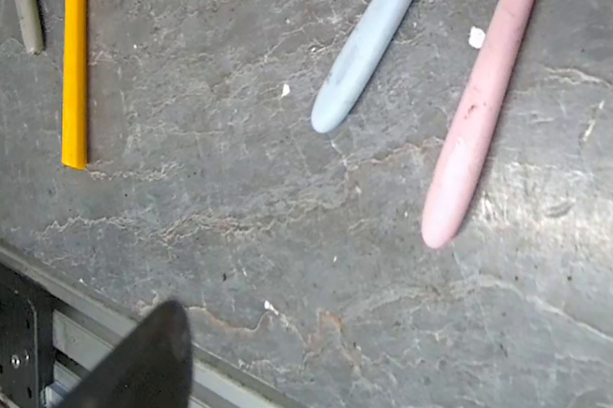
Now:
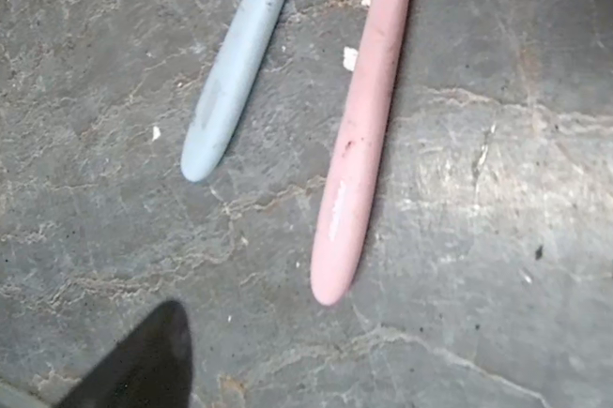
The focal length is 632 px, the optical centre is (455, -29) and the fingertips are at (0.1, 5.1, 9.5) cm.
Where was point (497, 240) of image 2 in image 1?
[595, 202]
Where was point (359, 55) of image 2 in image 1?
[487, 34]
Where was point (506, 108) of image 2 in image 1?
out of view
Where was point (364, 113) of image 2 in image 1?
[489, 82]
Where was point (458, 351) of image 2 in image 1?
[549, 299]
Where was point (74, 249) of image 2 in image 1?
[193, 188]
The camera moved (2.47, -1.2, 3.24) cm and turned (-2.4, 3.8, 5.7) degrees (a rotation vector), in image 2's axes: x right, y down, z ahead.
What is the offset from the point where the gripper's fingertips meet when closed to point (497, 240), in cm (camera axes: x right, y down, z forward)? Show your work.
In image 1: (595, 202)
Lens distortion: small
Corrected for the turn = (595, 202) rotated by (2.4, -3.8, -5.7) degrees = (570, 157)
Parallax in y = 157 - 240 = -83 px
Pixels from centre = 157 - (-29) = 186 px
Depth = (focal length × move down - pixels from centre × move ahead) / parallax = (632 × (-1.2) - 186 × 3.24) / (-83) = (-758.4 - 602.64) / (-83) = -1361.04 / (-83) = 16.4 cm
Right of the camera ≈ 1.1 cm
Down from the camera ≈ 6.5 cm
Offset = (right, down, depth) - fingertips = (1.1, 6.5, 16.4) - (0.1, 5.1, 9.5) = (1.0, 1.4, 6.9) cm
Between the fingers? no
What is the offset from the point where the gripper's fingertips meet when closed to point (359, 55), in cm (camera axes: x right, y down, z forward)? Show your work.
In image 1: (487, 34)
Lens distortion: small
Corrected for the turn = (487, 34) rotated by (2.4, -3.8, -5.7) degrees = (450, 6)
Parallax in x = 450 - 359 = 91 px
Pixels from centre = 450 - 455 = -5 px
Depth = (focal length × move right - pixels from centre × move ahead) / parallax = (632 × 2.47 - (-5) × 3.24) / 91 = (1561.04 - (-16.2)) / 91 = 1577.24 / 91 = 17.3 cm
Right of the camera = (x - centre x) × depth / focal length = (359 - 455) × 17.3 / 632 = -2.6 cm
Down from the camera = (y - centre y) × depth / focal length = (55 - (-29)) × 17.3 / 632 = 2.3 cm
Offset = (right, down, depth) - fingertips = (-2.6, 2.3, 17.3) - (0.1, 5.1, 9.5) = (-2.7, -2.8, 7.8) cm
Between the fingers? no
